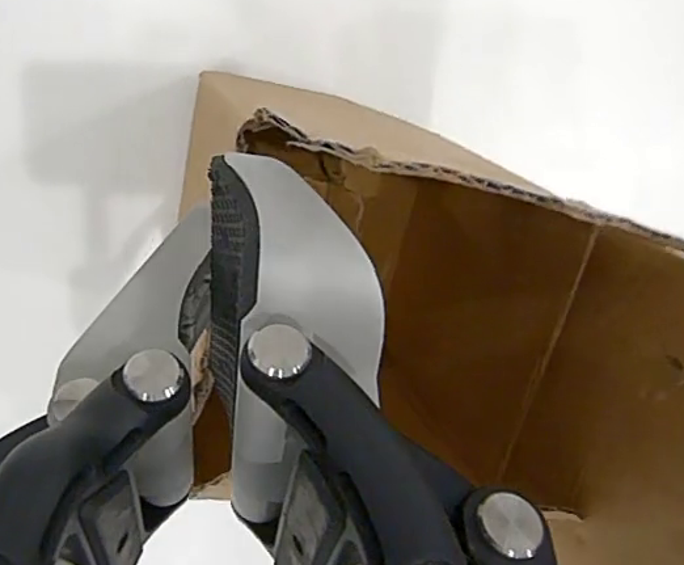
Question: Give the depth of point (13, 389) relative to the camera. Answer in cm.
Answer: 21.0 cm

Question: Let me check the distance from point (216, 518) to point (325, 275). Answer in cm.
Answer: 18.9 cm

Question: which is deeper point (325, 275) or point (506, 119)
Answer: point (506, 119)

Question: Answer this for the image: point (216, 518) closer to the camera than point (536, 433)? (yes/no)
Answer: no

